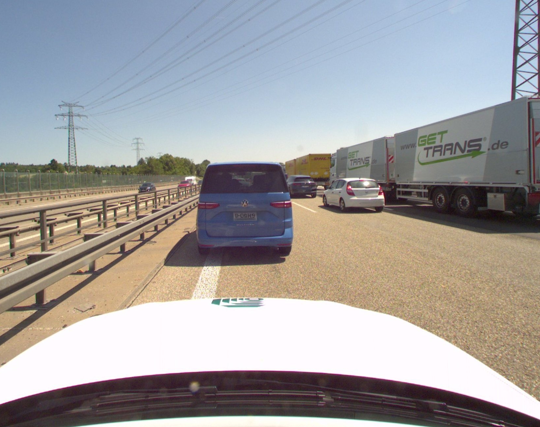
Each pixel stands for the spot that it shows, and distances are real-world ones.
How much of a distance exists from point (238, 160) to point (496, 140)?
8686 millimetres

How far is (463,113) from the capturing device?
1165 centimetres

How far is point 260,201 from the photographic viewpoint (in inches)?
227

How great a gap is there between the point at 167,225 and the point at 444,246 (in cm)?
730

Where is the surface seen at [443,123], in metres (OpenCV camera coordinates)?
(6.62, -3.49, 12.93)

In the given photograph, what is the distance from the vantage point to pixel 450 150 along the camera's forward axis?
12.7m

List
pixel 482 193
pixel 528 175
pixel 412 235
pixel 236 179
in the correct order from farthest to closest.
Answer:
1. pixel 482 193
2. pixel 528 175
3. pixel 412 235
4. pixel 236 179

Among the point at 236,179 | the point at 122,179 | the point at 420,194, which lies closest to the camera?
the point at 236,179

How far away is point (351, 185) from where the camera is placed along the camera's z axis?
14.1 metres

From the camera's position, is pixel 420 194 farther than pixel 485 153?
Yes

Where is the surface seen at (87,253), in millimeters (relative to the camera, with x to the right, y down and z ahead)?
(-2403, 521, 3993)

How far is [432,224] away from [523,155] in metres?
3.00

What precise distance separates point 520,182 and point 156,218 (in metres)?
10.2

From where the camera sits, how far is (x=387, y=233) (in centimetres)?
909

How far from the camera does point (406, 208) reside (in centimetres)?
1573

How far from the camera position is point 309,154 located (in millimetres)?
35822

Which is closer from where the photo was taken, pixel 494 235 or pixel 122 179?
pixel 494 235

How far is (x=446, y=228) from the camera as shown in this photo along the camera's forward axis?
976 cm

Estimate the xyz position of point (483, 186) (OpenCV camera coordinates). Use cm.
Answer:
(738, -101, 1214)

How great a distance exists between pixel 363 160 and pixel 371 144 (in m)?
1.41

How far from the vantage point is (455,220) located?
11635 millimetres

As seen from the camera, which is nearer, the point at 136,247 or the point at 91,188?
the point at 136,247

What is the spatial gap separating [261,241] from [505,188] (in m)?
9.63
